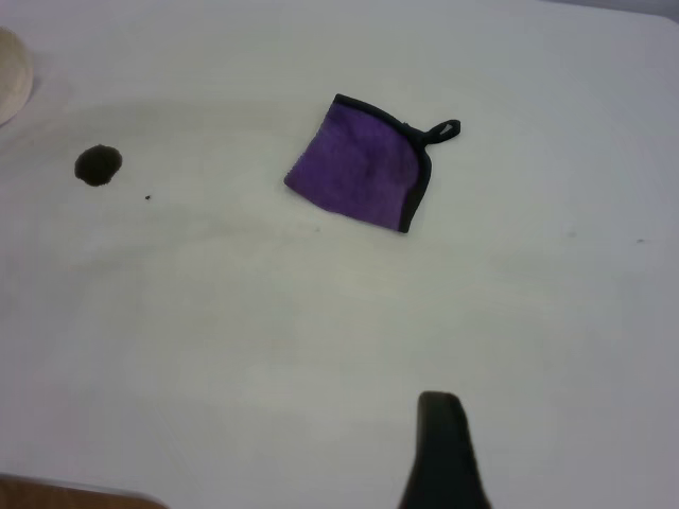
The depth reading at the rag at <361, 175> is 58.3 centimeters.
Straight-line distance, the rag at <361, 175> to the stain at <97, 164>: 23.9 centimeters.
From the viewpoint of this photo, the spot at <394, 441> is 47.0 centimeters away.
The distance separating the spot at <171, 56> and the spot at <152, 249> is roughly 22.9 centimeters.
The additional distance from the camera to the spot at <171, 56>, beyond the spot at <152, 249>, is 11.5 centimeters.
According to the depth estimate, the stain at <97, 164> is 58.9 centimeters from the camera.
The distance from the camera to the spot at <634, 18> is 70.8 centimeters.
